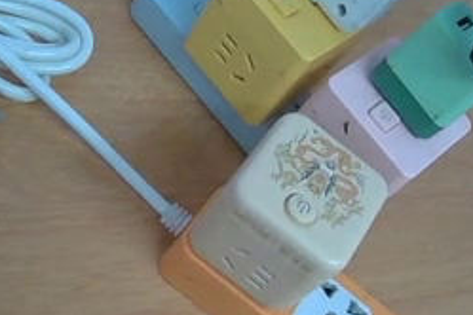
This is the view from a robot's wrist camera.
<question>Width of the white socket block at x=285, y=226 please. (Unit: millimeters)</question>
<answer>74</answer>
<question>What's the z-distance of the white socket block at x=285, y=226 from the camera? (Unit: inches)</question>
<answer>11.4</answer>
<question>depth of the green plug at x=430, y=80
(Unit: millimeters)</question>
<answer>317</answer>
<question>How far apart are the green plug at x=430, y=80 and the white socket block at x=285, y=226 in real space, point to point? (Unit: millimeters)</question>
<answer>96</answer>
